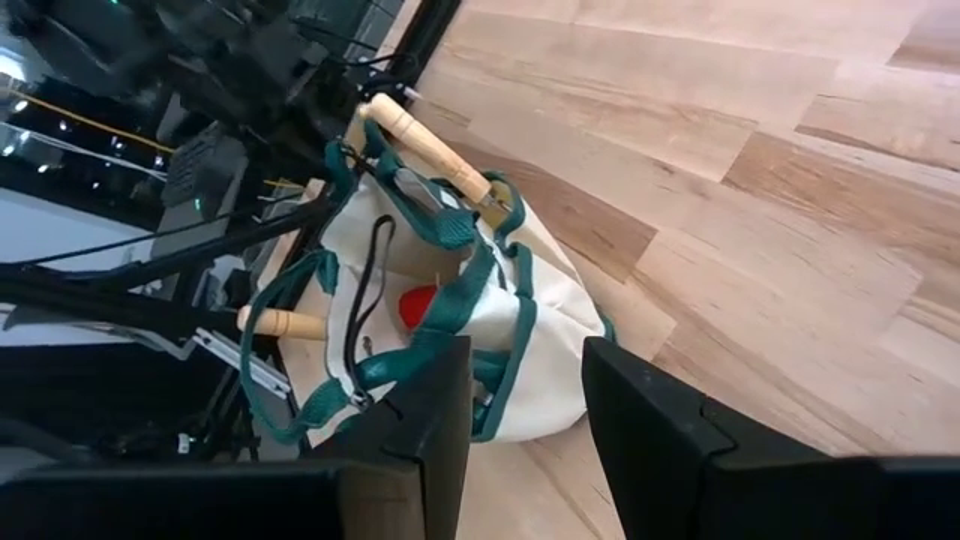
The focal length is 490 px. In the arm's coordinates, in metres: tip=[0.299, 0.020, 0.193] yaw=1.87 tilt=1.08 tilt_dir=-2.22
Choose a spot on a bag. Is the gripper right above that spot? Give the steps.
Bag: at (435, 315)
Going straight down, the gripper lands at: (822, 429)
Offset right in the image ≈ -0.111 m
Offset up in the image ≈ 0.051 m
Image right, in the arm's axes = (cos(yaw), sin(yaw)) = (cos(1.87), sin(1.87)) = (-0.295, 0.956)
Image up, in the arm's axes = (-sin(yaw), cos(yaw)) = (-0.956, -0.295)
Move = offset right × image right + offset up × image up = -0.111 × (-0.295, 0.956) + 0.051 × (-0.956, -0.295) = (-0.016, -0.121) m
Goal = tip + move = (0.299, 0.020) + (-0.016, -0.121) = (0.283, -0.101) m
Distance to move = √((-0.016)² + (-0.121)²) = 0.122 m
Lined up (within 0.02 m)? 0.122 ≥ 0.02, so no
